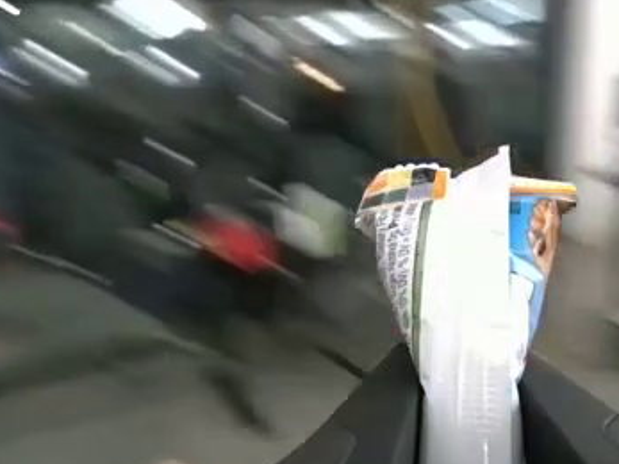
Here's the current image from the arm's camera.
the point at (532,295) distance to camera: 0.1 m
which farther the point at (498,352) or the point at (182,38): The point at (182,38)
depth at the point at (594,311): 3.2 m
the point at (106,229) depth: 3.1 m
